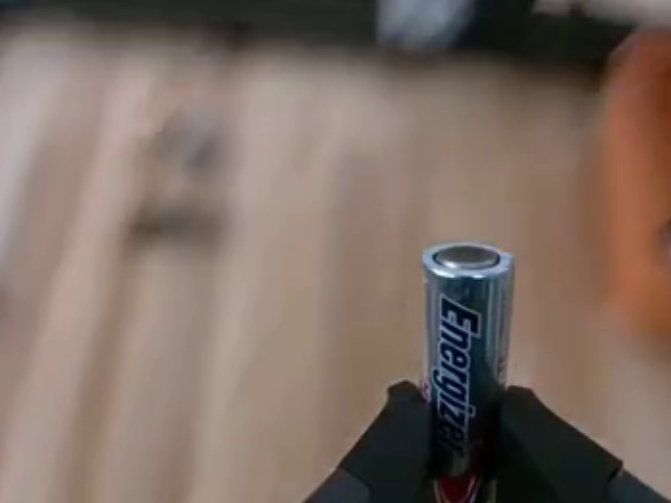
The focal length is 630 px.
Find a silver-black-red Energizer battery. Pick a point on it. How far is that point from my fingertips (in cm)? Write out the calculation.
Where the fingertips would meet: at (468, 420), depth ≈ 11.0 cm
Silver-black-red Energizer battery: at (469, 268), depth ≈ 9.2 cm
Forward = object depth - fingertip depth = 9.2 - 11.0 = -1.8 cm
Right of the fingertips ≈ -0.1 cm
Down from the fingertips ≈ -2.5 cm
Straight-line distance = √(forward² + right² + down²) = √((-1.8)² + (-0.1)² + (-2.5)²) = 3.1 cm
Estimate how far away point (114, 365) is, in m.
0.32
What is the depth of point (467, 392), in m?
0.10
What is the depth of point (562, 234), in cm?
39.9
